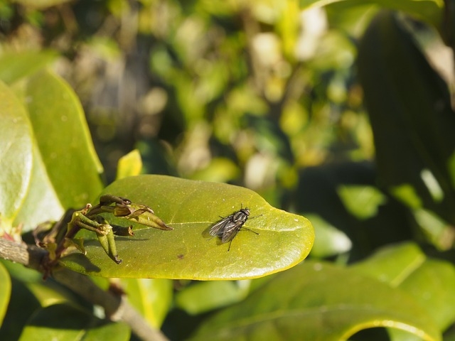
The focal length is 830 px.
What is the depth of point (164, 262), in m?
0.138
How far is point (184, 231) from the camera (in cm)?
14.5
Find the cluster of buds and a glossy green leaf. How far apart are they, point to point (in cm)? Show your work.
Cluster of buds: pixel (97, 226), depth ≈ 13.8 cm
Glossy green leaf: pixel (196, 237), depth ≈ 14.3 cm
Offset across the image ≈ 1.6 cm
Depth offset = 14.3 − 13.8 = 0.5 cm
Total distance = √(offset across the image² + depth offset²) = √(1.6² + 0.5²) = 1.7 cm
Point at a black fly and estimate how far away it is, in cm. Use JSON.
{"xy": [231, 226], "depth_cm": 14.1}
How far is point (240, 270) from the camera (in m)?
0.135
